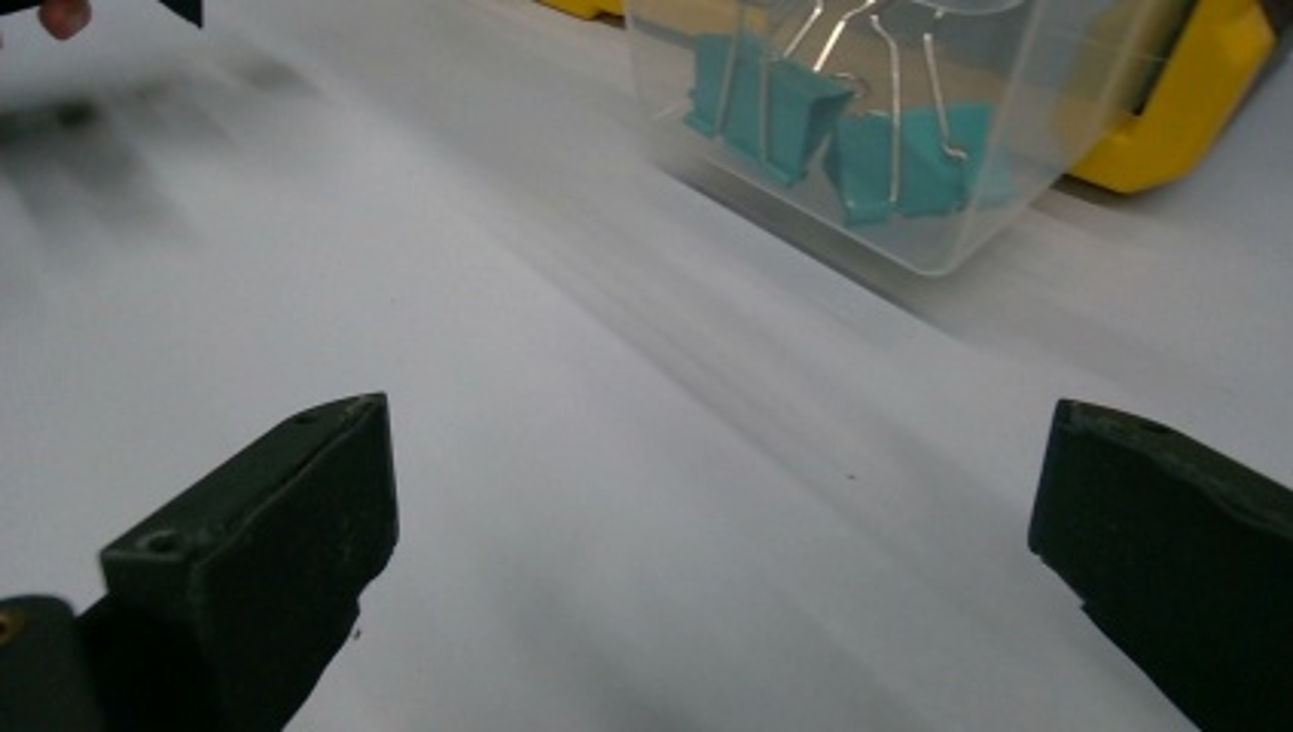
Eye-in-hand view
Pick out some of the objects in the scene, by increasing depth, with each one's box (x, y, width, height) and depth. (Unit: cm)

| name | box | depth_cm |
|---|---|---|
| teal binder clip | [823, 6, 189, 220] | 16.2 |
| yellow plastic object | [1070, 0, 208, 192] | 16.4 |
| teal binder clip | [683, 0, 171, 186] | 19.0 |

